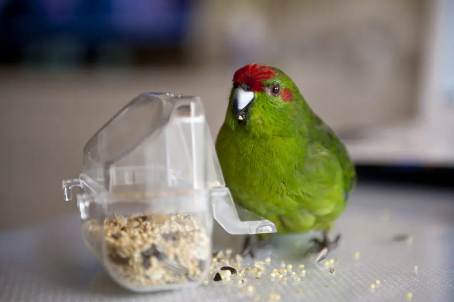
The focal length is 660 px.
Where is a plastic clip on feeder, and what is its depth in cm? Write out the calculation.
Location: (155, 194)
Endpoints: (150, 92), (162, 288)
Span in the image = √((162 - 150)² + (288 - 92)²) = 196 px
Physical span ≈ 10.5 cm
Depth = focal length × physical span / span in the image = 660 × 10.5 / 196 = 35.4 cm
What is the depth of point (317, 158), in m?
0.423
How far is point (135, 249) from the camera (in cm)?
34.8
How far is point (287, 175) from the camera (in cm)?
40.7
